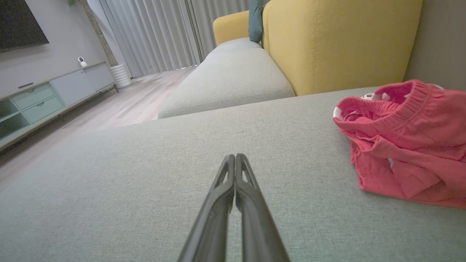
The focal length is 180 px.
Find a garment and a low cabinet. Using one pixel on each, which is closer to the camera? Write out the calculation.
Garment: at (404, 142), depth ≈ 16.8 cm
Low cabinet: at (44, 98), depth ≈ 180.9 cm
Depths: 16.8 < 180.9
Answer: garment
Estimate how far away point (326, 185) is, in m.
0.217
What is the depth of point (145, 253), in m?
0.201
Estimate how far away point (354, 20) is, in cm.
45.1
